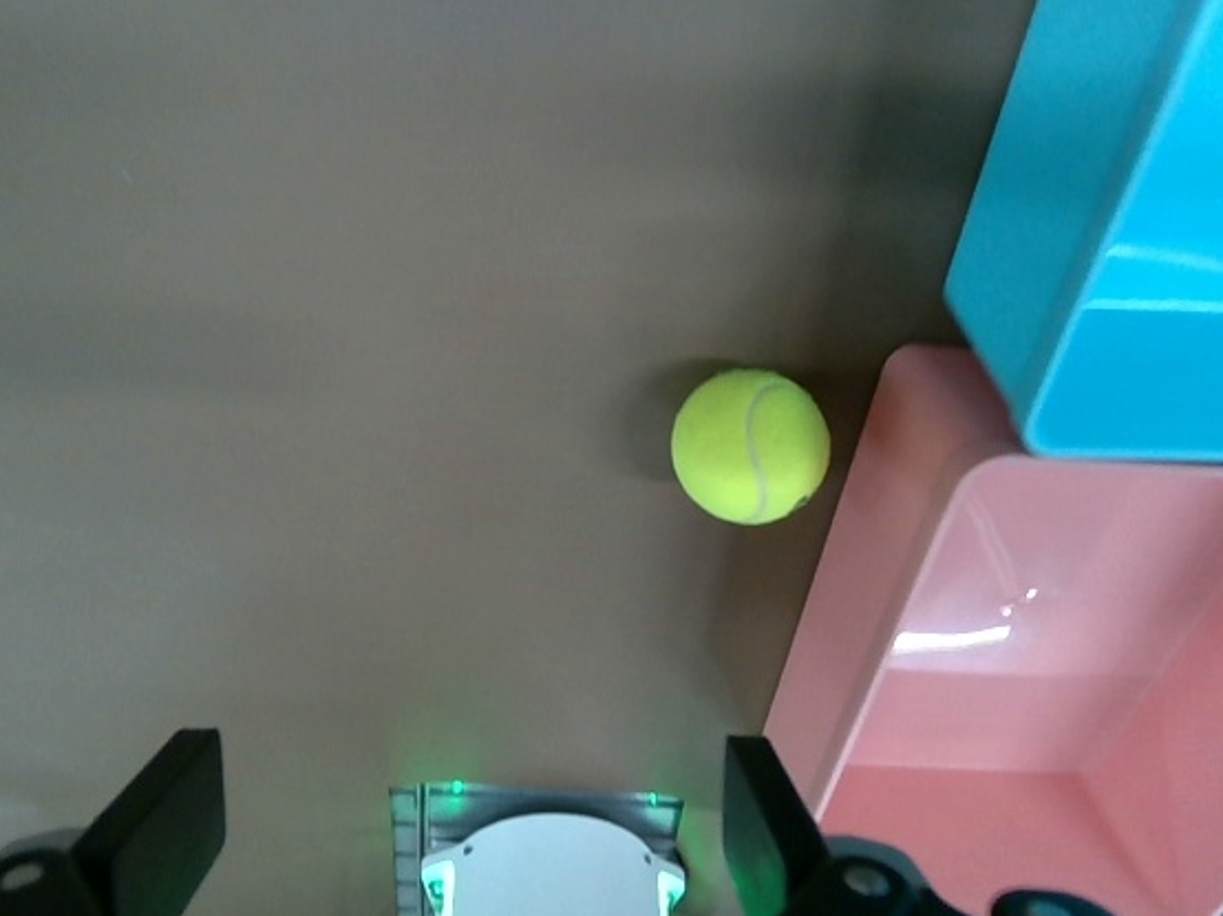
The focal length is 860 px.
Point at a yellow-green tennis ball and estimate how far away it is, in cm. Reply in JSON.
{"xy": [749, 444], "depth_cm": 35.1}
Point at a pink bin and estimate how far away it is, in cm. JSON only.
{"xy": [1005, 705], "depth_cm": 51.2}
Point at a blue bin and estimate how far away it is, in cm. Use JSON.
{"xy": [1093, 274], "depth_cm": 25.1}
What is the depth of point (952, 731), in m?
0.527
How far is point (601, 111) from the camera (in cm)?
31.8
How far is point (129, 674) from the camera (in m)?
0.499
